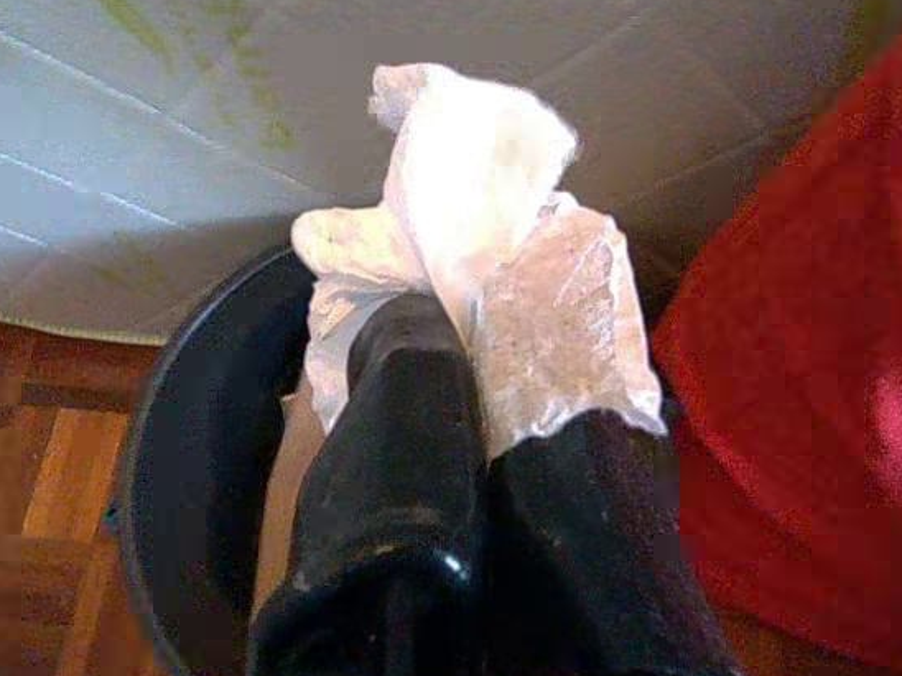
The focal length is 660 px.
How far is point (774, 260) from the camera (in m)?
0.25
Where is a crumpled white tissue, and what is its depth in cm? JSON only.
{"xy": [468, 244], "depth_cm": 9.4}
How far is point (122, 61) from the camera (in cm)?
29.8
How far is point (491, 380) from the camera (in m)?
0.07
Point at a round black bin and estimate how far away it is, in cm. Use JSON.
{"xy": [188, 474], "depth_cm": 39.5}
